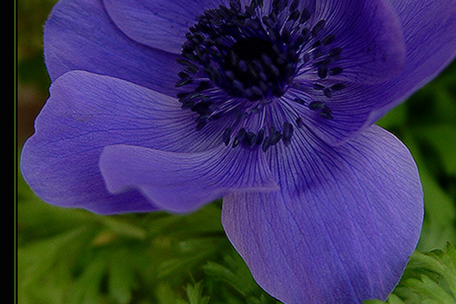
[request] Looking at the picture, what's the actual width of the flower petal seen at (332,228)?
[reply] A grasp on the flower petal seen at (332,228) requires a jaw opening of about 3 centimeters.
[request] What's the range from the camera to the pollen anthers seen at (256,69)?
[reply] The pollen anthers seen at (256,69) lies at roughly 16 centimeters from the camera.
